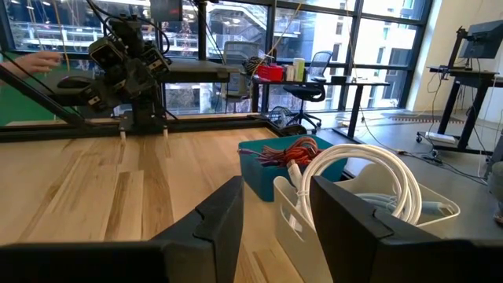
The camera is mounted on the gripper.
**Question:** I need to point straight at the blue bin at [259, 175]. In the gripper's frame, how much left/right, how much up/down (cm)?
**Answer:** Left 0.5 cm; down 14.3 cm

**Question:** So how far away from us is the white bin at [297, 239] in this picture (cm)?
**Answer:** Approx. 28.1 cm

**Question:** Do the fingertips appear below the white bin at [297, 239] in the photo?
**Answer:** No

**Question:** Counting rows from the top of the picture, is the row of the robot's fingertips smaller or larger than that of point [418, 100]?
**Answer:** Larger

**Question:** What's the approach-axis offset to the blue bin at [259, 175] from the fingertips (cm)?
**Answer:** Approx. 27.7 cm

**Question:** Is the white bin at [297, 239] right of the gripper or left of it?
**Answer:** Right

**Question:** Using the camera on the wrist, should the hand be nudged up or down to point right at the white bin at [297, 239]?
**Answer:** Down

